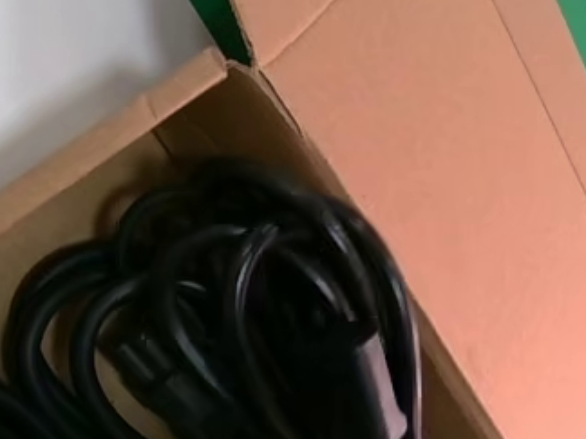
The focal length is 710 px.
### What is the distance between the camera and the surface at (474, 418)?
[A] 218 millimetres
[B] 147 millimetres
A

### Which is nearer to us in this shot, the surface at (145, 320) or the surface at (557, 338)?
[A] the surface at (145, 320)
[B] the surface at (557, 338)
A

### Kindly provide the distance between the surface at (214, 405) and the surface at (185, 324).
26 millimetres

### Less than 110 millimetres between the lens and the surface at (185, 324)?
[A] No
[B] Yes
A

